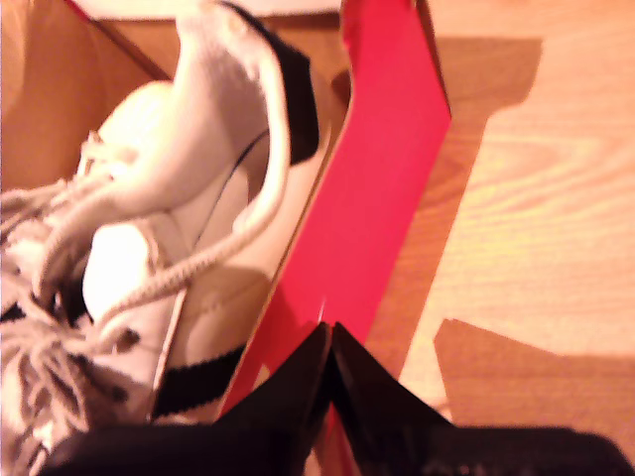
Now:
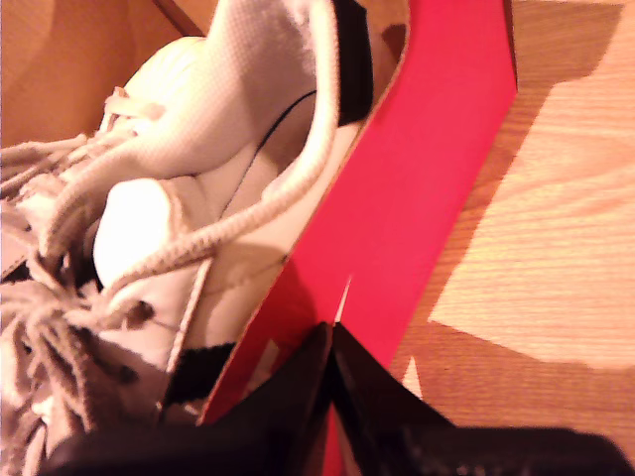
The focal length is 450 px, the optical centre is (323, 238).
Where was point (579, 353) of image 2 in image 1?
[498, 329]
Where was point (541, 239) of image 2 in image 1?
[466, 233]
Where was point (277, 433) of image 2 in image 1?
on the gripper
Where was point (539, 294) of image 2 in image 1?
[465, 280]
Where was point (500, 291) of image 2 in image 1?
[433, 280]
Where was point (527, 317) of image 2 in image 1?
[455, 301]
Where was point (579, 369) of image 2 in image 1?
[498, 342]
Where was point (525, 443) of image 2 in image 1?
on the gripper
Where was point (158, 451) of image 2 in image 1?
on the gripper
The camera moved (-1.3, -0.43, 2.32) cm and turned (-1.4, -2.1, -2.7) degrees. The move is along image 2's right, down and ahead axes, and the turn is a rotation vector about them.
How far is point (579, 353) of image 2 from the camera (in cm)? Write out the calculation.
Same point in image 1: (498, 329)
Lens distortion: small
Without the rotation = (498, 329) rotated by (1.4, 2.1, 2.7) degrees = (512, 327)
Shift in x = 512 - 579 = -67 px
Pixels from centre = 512 - 323 = 189 px
Depth = (focal length × move right - pixels from centre × move ahead) / shift = (450 × (-1.3) - 189 × 2.32) / (-67) = (-585 - 438.48) / (-67) = -1023.48 / (-67) = 15.3 cm
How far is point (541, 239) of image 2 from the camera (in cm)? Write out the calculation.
Same point in image 1: (466, 233)
Lens distortion: small
Without the rotation = (466, 233) rotated by (1.4, 2.1, 2.7) degrees = (485, 229)
Shift in x = 485 - 541 = -56 px
Pixels from centre = 485 - 323 = 162 px
Depth = (focal length × move right - pixels from centre × move ahead) / shift = (450 × (-1.3) - 162 × 2.32) / (-56) = (-585 - 375.84) / (-56) = -960.84 / (-56) = 17.2 cm
